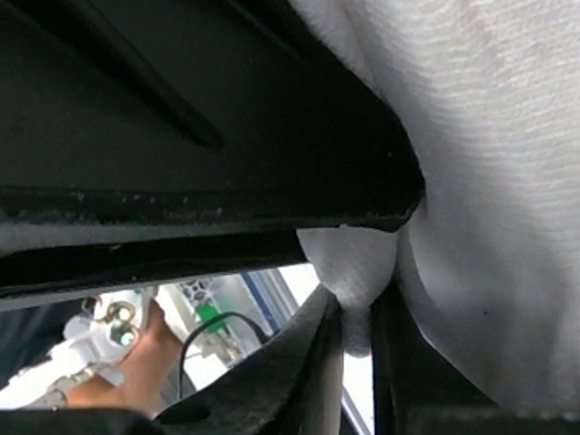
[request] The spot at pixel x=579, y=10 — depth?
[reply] 6 cm
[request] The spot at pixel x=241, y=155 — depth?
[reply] 8 cm
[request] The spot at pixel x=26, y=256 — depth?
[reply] 11 cm
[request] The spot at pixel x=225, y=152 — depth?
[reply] 8 cm
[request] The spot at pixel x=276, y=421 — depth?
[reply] 8 cm
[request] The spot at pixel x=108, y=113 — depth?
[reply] 7 cm
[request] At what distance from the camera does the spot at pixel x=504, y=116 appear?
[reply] 8 cm
